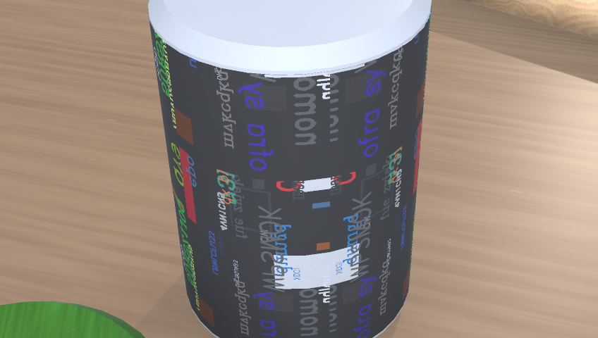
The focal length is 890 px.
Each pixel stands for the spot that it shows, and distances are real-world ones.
The Euclidean distance from the spot at pixel 12,121 to the spot at pixel 20,305 measures six inches.
Of the spot at pixel 20,305 and the spot at pixel 12,121, the camera is closer to the spot at pixel 20,305.
From the viewpoint of this photo, the spot at pixel 236,233 is nine inches away.
